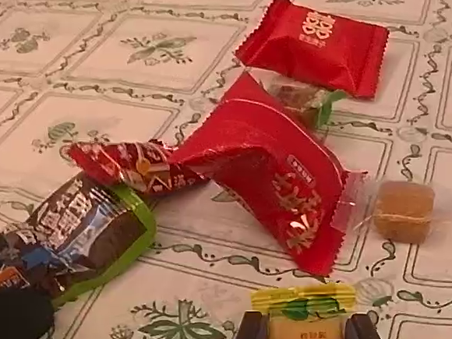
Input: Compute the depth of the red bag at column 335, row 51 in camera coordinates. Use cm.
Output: 27.1 cm
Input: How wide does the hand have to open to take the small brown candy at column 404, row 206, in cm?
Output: 1.9 cm
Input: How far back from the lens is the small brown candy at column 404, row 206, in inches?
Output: 8.0 in
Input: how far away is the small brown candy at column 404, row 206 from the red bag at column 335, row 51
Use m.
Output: 0.100 m
